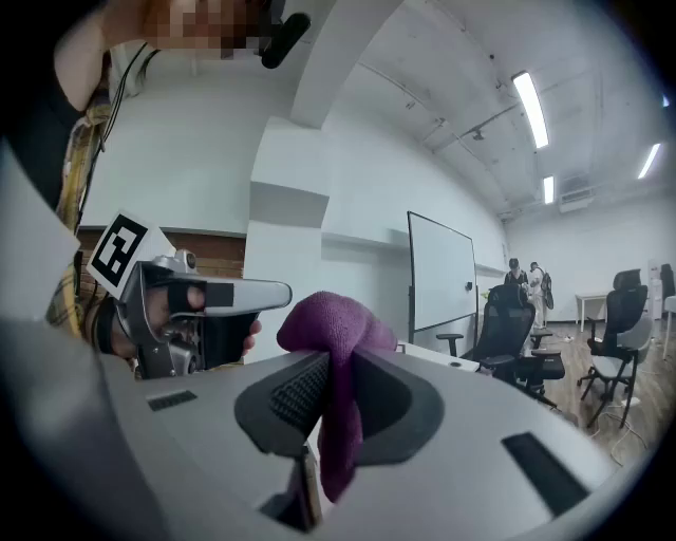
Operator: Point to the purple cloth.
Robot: 327,328
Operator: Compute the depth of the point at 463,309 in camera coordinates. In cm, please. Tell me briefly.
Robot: The point at 463,309 appears at a camera distance of 140 centimeters.
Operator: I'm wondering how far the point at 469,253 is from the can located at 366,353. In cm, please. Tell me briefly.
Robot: I don't see any can in this image.
